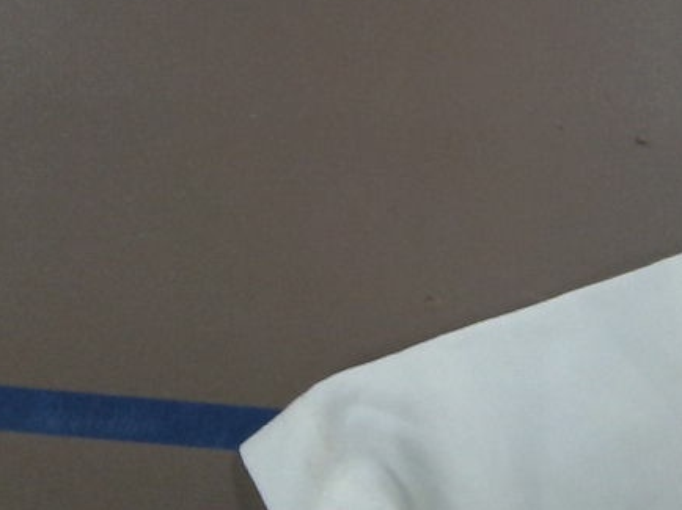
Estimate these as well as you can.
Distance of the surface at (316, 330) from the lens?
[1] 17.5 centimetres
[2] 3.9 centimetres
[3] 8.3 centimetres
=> [1] 17.5 centimetres
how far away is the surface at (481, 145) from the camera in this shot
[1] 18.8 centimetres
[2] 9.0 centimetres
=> [1] 18.8 centimetres
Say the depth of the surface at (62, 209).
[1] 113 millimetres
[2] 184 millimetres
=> [2] 184 millimetres
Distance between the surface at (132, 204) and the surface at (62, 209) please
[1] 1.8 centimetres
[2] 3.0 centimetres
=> [1] 1.8 centimetres
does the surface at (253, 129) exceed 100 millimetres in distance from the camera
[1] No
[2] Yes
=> [2] Yes
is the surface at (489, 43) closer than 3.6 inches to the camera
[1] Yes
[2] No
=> [2] No
